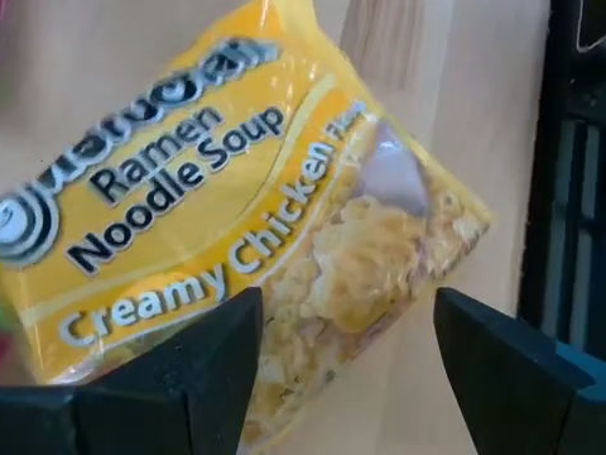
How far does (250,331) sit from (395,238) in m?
0.07

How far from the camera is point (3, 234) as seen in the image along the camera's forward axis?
112mm

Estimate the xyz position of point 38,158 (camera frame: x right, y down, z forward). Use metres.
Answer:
(-0.098, -0.026, 0.152)

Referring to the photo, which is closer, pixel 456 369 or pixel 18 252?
pixel 456 369

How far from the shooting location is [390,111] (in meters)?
0.18

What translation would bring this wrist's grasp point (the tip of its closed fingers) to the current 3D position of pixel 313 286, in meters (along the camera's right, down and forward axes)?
(-0.008, -0.002, 0.017)

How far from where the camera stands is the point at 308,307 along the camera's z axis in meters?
0.12

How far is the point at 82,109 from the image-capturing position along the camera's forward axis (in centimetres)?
15.9

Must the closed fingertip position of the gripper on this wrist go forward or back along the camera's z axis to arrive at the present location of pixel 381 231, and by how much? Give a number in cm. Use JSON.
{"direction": "forward", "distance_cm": 2.6}

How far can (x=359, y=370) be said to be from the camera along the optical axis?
0.516ft

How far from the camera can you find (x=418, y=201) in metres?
0.14

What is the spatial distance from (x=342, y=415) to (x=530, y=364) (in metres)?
0.10

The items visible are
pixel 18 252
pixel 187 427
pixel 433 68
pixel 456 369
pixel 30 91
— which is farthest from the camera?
pixel 433 68

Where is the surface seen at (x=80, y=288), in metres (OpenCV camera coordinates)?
(-0.062, 0.017, 0.115)

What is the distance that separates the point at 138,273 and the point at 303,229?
0.166 feet

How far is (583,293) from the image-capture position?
0.576 feet

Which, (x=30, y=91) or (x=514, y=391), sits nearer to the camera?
(x=514, y=391)

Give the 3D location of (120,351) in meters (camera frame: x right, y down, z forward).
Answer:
(-0.052, 0.035, 0.116)

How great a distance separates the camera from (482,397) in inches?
3.15

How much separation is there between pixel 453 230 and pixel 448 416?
76 mm

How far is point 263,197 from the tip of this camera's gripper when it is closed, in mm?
42

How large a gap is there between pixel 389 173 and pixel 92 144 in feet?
0.31

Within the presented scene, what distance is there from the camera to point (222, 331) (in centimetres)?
7.7

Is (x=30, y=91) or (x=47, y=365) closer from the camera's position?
(x=47, y=365)

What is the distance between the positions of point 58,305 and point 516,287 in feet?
0.56

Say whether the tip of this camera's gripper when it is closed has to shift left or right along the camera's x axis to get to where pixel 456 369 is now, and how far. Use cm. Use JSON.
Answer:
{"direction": "right", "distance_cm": 2.3}

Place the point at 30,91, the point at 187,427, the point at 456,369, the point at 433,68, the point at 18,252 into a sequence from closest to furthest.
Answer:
the point at 187,427 → the point at 456,369 → the point at 18,252 → the point at 30,91 → the point at 433,68
